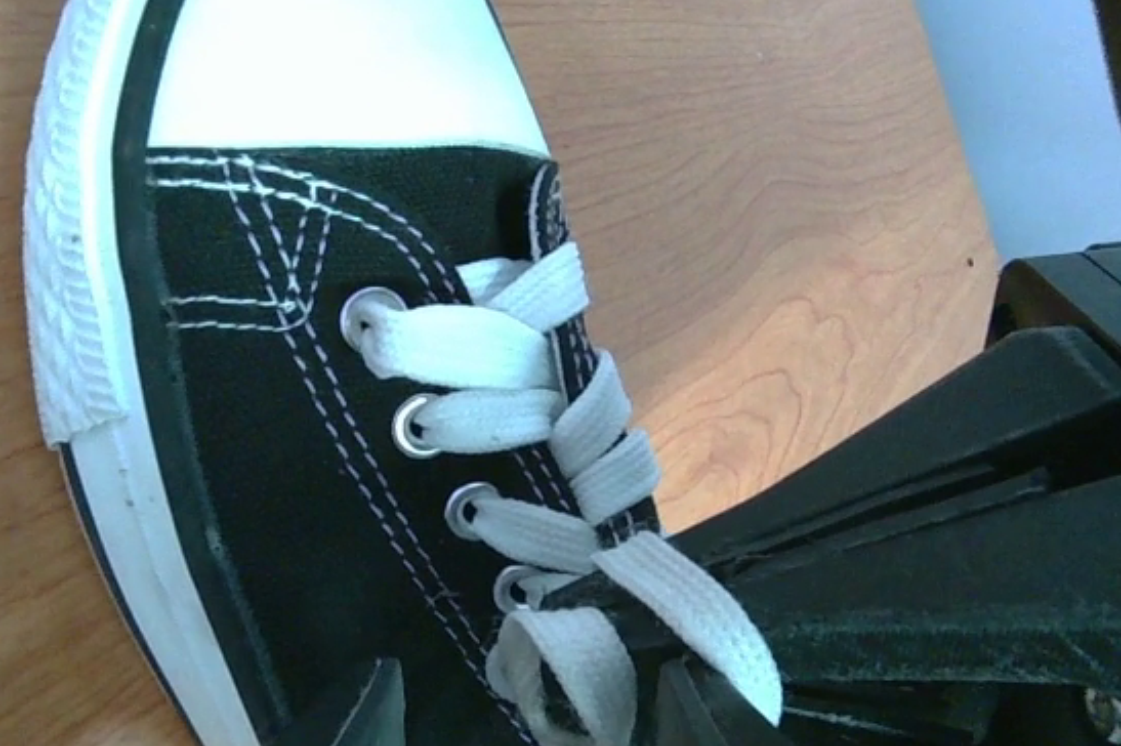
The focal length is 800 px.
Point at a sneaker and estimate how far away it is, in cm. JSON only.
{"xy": [337, 417], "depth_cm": 11.0}
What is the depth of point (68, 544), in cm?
11.3
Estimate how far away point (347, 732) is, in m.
0.075
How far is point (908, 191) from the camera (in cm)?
42.3
